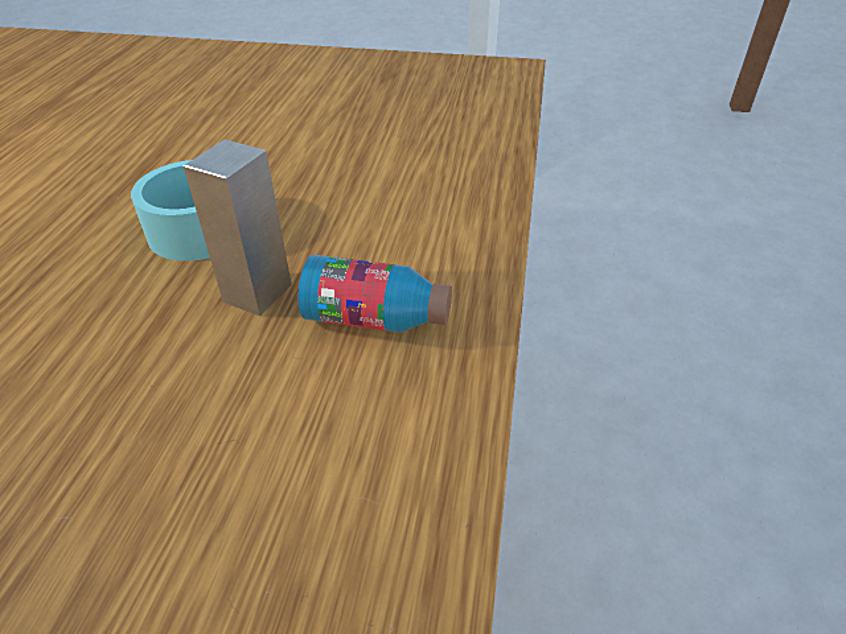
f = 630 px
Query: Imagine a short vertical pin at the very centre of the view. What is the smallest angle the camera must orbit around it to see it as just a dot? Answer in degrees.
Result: 47
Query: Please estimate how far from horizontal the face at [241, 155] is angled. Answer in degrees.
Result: 0
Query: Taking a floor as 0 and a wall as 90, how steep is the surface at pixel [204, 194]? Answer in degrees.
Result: 90
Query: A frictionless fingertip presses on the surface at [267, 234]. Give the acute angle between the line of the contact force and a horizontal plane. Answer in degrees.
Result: 0
